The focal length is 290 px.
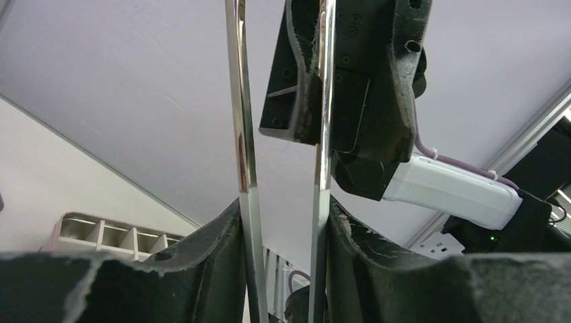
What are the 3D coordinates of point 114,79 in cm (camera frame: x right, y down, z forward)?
(-37.2, -17.6, 61.1)

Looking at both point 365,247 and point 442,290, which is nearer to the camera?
point 442,290

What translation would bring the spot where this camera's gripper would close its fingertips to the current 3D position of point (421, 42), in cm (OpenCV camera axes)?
(7.5, -8.5, 1.0)

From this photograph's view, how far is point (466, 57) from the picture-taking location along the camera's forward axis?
23.72 inches

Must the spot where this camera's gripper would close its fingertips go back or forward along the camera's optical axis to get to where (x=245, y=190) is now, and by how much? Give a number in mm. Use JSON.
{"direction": "back", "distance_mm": 40}

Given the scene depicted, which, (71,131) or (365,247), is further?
(71,131)

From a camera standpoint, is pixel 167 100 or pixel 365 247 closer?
pixel 365 247

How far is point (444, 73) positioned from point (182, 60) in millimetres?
551

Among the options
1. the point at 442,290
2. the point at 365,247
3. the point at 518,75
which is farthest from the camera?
the point at 518,75

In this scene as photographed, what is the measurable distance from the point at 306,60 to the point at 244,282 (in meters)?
0.097

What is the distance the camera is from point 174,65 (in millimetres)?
607

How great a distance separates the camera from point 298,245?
0.733 meters

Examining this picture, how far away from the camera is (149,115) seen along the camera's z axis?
63.3cm

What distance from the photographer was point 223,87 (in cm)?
62.2

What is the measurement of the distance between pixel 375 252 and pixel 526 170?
866 millimetres

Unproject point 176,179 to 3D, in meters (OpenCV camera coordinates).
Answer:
(-0.263, 0.039, 0.674)

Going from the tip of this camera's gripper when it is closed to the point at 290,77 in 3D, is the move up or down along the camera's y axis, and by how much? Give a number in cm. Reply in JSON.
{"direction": "up", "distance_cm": 7.0}

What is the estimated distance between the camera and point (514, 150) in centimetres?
64.9

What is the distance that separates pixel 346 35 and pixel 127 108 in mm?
595

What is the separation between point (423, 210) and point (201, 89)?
59.0 cm

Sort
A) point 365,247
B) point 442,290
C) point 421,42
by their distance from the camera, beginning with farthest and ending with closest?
point 421,42, point 365,247, point 442,290

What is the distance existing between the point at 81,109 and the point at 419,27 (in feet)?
2.302

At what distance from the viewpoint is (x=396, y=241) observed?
28.82 inches

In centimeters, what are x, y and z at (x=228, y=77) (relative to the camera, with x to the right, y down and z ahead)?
(-13.1, -18.1, 61.7)

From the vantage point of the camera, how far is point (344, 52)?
179mm

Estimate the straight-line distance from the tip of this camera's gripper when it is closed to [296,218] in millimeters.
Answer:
574

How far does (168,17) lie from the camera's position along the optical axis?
0.582 metres
